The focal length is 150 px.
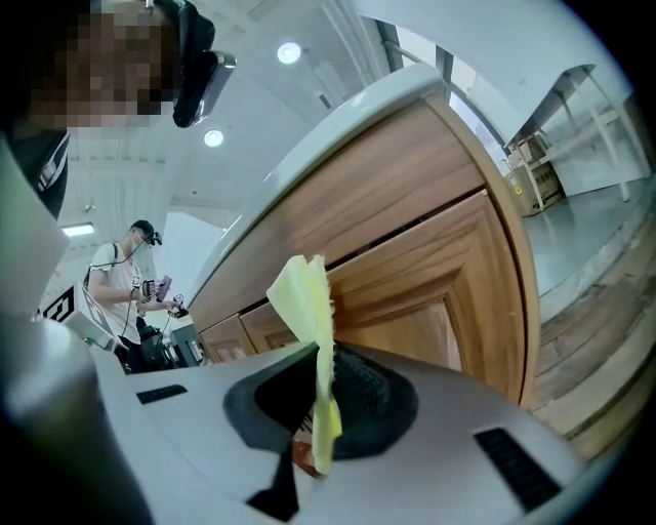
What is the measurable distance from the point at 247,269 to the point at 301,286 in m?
0.10

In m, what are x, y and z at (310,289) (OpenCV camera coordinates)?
(-0.011, 0.016, 0.099)

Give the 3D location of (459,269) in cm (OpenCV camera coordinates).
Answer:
(8.1, 0.3, 7.8)

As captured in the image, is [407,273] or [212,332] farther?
[212,332]

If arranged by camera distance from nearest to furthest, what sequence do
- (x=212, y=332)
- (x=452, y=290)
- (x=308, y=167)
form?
1. (x=452, y=290)
2. (x=308, y=167)
3. (x=212, y=332)

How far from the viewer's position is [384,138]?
83mm

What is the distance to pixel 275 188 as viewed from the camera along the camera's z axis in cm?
12.2

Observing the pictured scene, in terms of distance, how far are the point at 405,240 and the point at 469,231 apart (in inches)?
1.59

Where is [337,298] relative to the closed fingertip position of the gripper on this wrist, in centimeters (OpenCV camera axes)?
(1.5, -2.6, 1.3)

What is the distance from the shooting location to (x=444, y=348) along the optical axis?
0.300ft

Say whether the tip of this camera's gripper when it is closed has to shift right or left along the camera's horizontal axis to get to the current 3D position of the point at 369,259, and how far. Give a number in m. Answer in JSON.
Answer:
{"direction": "right", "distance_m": 0.035}

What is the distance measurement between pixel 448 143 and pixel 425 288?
0.10 m

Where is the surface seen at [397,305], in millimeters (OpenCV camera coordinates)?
(49, 29, 101)

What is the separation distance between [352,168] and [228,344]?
32.9cm

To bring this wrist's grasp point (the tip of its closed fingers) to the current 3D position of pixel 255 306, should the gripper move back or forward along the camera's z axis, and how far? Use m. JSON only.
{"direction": "forward", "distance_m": 0.066}

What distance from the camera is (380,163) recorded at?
0.290 feet

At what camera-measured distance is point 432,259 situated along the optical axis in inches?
3.33

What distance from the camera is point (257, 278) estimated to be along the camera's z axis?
0.16 metres

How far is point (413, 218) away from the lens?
3.39 inches

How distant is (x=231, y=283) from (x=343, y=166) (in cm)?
19.1

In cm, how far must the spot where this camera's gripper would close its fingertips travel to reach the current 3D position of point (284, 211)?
10.6

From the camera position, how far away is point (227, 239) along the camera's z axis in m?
0.17

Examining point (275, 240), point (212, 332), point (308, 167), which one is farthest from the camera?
point (212, 332)

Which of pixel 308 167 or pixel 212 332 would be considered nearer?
pixel 308 167

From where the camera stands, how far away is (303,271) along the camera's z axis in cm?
10.1
